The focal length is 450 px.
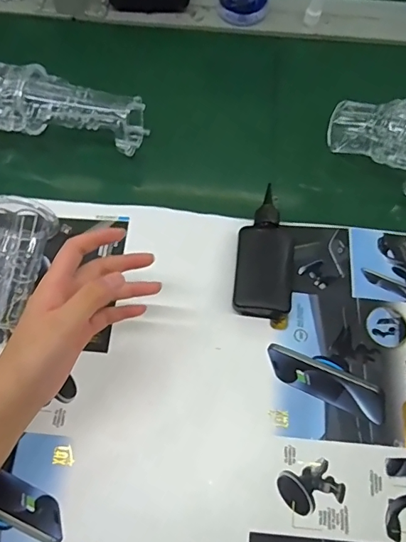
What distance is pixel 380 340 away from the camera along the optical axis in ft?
1.420

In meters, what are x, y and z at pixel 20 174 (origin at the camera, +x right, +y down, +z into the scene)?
(-0.217, -0.114, 0.538)

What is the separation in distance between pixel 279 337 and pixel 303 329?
2.6 cm

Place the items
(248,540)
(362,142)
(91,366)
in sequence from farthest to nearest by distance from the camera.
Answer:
(362,142) > (91,366) > (248,540)

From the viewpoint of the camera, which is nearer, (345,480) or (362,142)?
(345,480)

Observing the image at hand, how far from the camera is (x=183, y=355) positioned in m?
0.414

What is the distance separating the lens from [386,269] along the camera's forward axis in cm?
46.6

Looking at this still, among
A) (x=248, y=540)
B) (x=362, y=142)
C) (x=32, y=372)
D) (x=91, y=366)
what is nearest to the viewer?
(x=32, y=372)

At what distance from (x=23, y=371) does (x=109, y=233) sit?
4.98 inches

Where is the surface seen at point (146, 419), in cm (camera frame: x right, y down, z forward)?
(-5.1, 13.4, 39.7)

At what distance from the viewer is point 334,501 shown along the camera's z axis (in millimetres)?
367

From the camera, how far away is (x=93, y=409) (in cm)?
39.4

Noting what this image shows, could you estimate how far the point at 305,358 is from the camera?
422 mm

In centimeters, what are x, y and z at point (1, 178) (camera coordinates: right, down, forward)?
(-23.7, -10.8, 53.2)

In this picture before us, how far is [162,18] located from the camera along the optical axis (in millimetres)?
642

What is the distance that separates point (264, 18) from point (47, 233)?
433 mm

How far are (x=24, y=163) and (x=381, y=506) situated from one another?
51.4 centimetres

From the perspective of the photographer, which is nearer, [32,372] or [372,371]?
[32,372]

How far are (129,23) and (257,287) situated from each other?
436 mm

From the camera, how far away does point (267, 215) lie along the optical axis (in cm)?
46.9

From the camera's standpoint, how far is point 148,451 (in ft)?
1.273

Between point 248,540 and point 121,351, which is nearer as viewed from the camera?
point 248,540

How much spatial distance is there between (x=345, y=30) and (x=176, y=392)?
1.744ft
